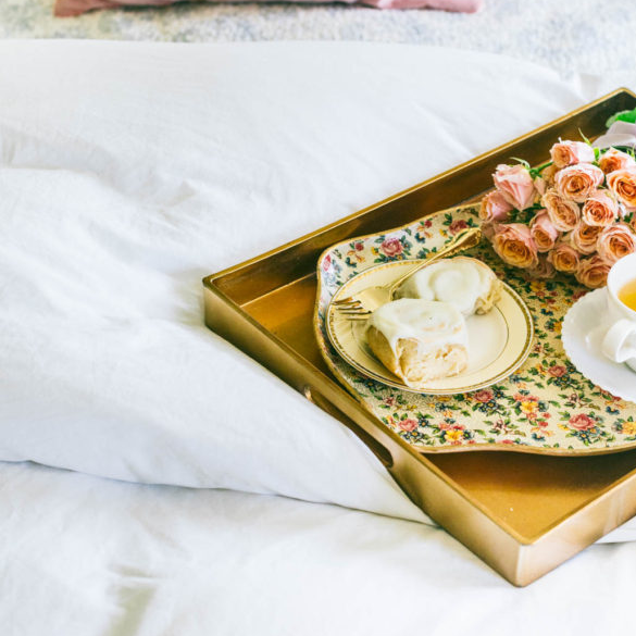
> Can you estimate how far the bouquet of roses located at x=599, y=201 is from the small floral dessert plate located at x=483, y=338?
0.15 m.
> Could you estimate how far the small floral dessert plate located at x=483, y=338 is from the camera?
1.31 m.
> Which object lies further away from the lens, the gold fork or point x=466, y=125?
Point x=466, y=125.
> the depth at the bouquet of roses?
1.34 m.
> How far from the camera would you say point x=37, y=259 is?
1.33 m.
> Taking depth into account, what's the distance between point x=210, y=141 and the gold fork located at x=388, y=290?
0.24 m.
